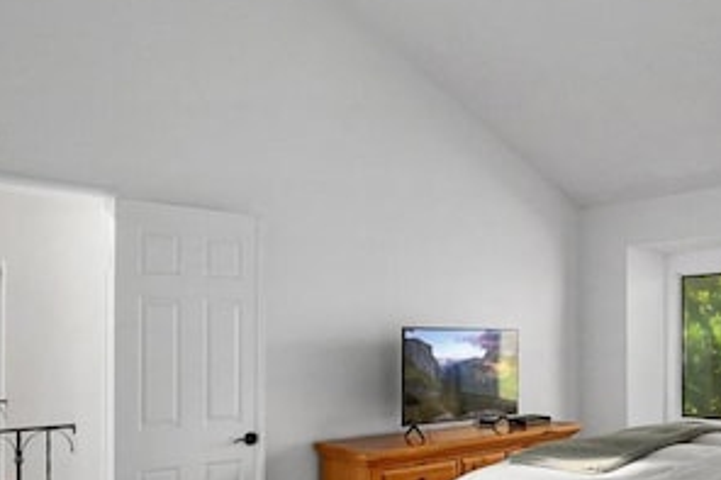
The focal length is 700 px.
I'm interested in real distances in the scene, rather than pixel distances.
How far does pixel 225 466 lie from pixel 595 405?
2850 mm

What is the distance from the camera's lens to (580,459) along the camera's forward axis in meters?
2.41

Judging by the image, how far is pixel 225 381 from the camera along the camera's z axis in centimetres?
332

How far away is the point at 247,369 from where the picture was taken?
134 inches

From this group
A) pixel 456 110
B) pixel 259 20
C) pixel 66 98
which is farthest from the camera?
pixel 456 110

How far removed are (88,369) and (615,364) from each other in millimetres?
3394

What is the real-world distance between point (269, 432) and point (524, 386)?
1.98m

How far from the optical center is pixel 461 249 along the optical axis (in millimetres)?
4419

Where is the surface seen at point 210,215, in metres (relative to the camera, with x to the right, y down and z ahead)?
(-0.69, -0.09, 3.36)

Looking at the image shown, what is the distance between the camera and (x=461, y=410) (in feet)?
12.5

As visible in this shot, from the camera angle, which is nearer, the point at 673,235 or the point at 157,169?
the point at 157,169

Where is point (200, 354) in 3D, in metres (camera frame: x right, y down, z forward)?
(-0.73, 0.54, 3.27)

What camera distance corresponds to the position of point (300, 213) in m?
3.77

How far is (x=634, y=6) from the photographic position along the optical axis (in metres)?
3.32

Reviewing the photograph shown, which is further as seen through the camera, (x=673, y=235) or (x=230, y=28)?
(x=673, y=235)

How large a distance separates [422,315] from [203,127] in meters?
1.62

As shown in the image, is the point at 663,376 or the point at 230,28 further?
the point at 663,376

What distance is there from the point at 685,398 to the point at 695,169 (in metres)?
1.70

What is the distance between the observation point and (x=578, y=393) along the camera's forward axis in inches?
197

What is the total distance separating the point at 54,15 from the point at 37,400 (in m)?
2.48

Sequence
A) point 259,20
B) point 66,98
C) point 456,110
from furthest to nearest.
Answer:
point 456,110 → point 259,20 → point 66,98

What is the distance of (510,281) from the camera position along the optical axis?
4.66 meters

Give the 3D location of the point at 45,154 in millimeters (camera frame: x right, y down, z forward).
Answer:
(-1296, -330, 3074)
